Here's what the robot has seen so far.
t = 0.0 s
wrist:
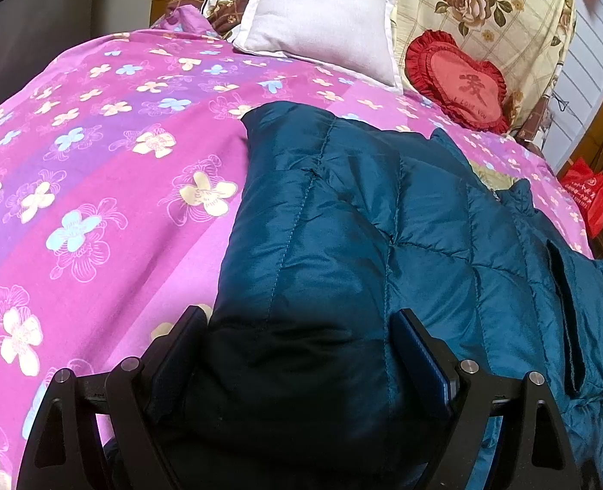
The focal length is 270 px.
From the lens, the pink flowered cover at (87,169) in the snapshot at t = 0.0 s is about 0.15 metres away.
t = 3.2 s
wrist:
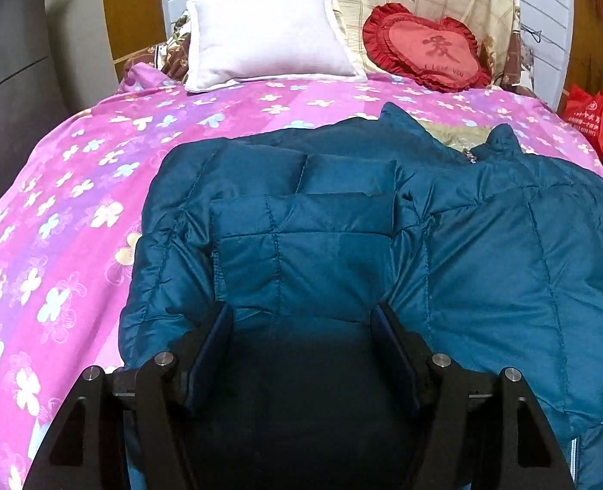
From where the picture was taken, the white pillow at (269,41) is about 0.47 metres away.
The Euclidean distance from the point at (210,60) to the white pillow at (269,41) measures 0.14 metres.
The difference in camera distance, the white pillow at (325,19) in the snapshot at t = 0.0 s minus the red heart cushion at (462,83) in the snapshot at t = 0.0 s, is -0.19 metres.
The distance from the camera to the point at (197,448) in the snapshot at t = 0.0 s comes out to 0.06 metres.
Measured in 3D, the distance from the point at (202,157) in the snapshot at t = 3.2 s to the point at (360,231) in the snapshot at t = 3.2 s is 0.11 metres.
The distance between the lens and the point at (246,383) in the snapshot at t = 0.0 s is 0.08 metres.
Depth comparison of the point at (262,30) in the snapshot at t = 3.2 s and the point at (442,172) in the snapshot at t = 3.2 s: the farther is the point at (262,30) in the snapshot at t = 3.2 s.
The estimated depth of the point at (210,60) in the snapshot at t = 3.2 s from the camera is 0.47 metres.
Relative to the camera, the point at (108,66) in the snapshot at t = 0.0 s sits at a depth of 0.27 metres.
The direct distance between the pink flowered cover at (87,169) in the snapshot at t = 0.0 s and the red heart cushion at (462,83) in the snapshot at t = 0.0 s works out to 0.97 metres.
